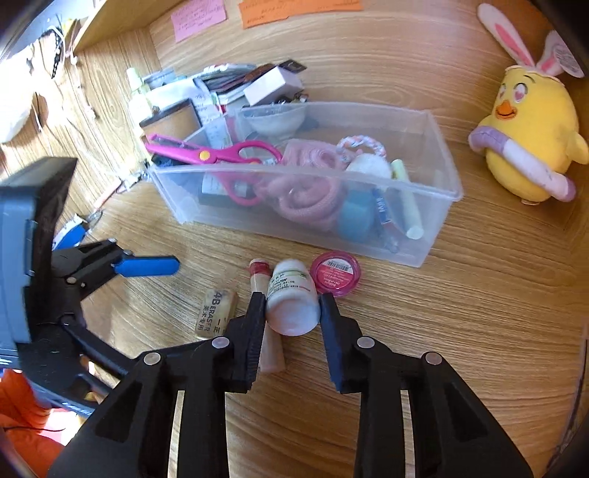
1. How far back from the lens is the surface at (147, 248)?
About 0.229 m
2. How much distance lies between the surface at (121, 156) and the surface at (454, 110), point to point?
About 0.646 m
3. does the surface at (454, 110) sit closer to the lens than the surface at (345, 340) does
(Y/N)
N
